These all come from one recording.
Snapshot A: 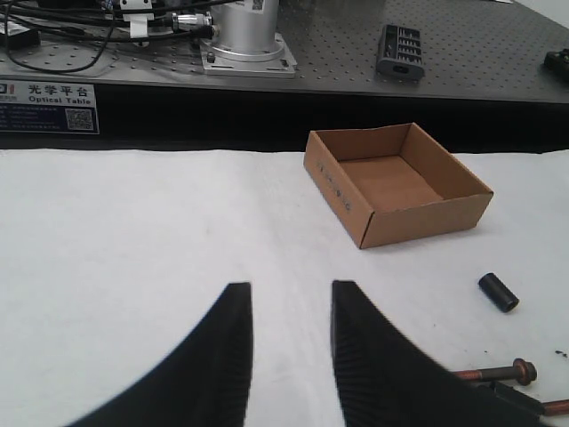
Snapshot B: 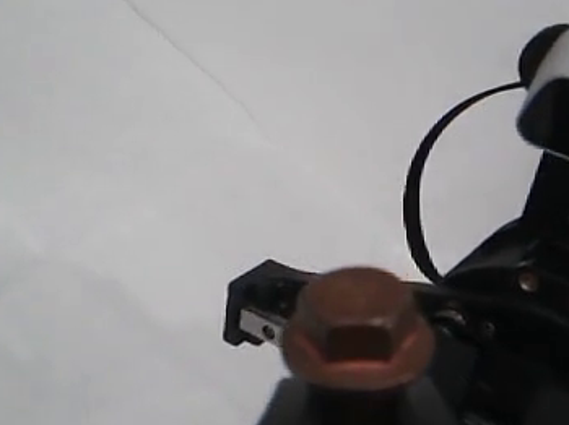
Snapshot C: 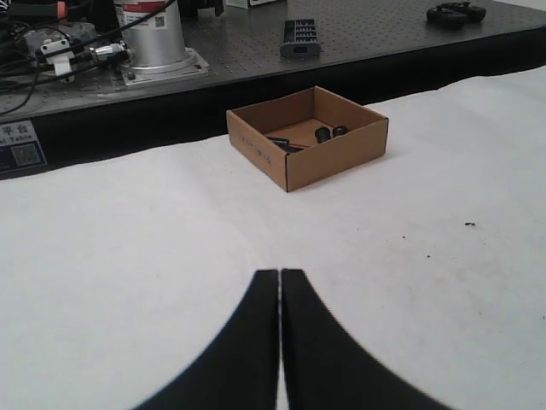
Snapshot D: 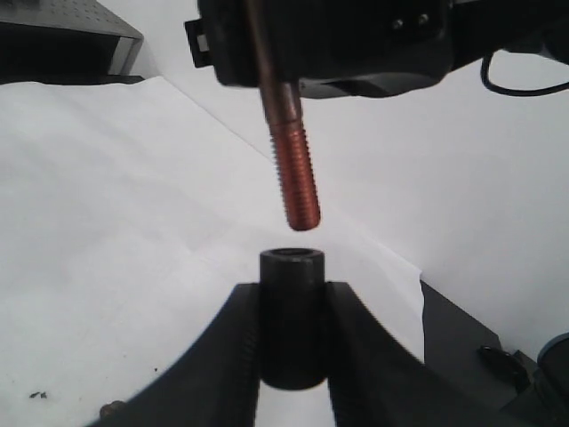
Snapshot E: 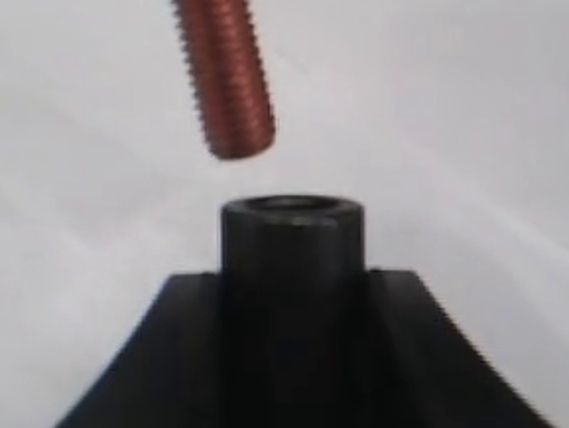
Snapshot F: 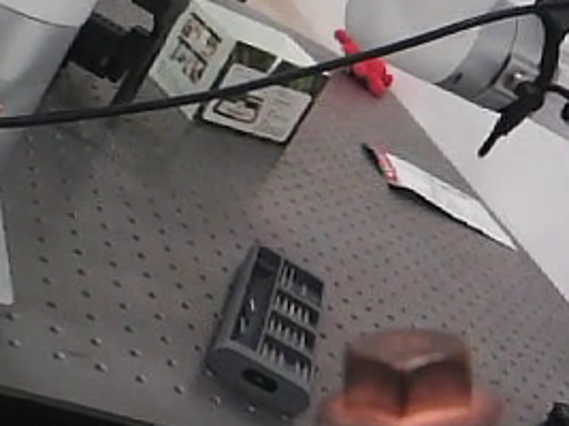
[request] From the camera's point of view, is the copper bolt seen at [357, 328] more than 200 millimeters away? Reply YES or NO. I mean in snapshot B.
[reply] NO.
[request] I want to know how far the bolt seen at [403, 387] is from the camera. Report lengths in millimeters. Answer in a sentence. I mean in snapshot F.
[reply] By my estimate, the bolt seen at [403, 387] is 104 millimeters from the camera.
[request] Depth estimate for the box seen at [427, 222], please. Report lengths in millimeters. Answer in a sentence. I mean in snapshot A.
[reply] Seen from the camera, the box seen at [427, 222] lies at a depth of 450 millimeters.
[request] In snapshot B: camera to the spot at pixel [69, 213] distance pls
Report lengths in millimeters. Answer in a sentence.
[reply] The distance between the lens and the spot at pixel [69, 213] is 490 millimeters.
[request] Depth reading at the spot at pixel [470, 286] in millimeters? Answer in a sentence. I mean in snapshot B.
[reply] The depth of the spot at pixel [470, 286] is 206 millimeters.
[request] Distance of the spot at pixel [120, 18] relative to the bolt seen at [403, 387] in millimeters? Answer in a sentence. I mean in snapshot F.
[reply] As the crow flies, the bolt seen at [403, 387] to the spot at pixel [120, 18] is 864 millimeters.
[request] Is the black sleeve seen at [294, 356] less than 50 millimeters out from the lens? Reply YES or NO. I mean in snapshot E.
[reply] NO.
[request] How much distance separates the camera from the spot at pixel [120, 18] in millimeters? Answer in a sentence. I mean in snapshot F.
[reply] From the lens, the spot at pixel [120, 18] is about 933 millimeters away.
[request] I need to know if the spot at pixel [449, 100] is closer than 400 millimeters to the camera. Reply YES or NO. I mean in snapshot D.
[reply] NO.
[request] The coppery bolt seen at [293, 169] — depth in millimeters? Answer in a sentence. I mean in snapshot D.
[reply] The coppery bolt seen at [293, 169] sits 108 millimeters from the camera.
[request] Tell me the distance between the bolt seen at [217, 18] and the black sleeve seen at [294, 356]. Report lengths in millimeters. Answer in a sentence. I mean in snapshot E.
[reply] The distance of the bolt seen at [217, 18] from the black sleeve seen at [294, 356] is about 38 millimeters.
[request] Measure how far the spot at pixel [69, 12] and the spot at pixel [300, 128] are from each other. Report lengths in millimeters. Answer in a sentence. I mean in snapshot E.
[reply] The vector from the spot at pixel [69, 12] to the spot at pixel [300, 128] has a length of 181 millimeters.
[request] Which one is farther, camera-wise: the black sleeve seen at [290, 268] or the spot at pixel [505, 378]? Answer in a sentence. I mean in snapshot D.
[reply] Of the black sleeve seen at [290, 268] and the spot at pixel [505, 378], the one farther from the camera is the spot at pixel [505, 378].
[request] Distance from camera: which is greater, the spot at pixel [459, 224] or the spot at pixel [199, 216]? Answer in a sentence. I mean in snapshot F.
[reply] As for the spot at pixel [459, 224] and the spot at pixel [199, 216], the farther away is the spot at pixel [459, 224].
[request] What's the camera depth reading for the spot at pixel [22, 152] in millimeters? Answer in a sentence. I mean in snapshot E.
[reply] Looking through the camera, the spot at pixel [22, 152] is about 496 millimeters away.
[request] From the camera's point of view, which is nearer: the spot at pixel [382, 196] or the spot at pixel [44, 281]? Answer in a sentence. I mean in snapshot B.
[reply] The nearer to the camera, of the spot at pixel [382, 196] and the spot at pixel [44, 281], is the spot at pixel [44, 281].
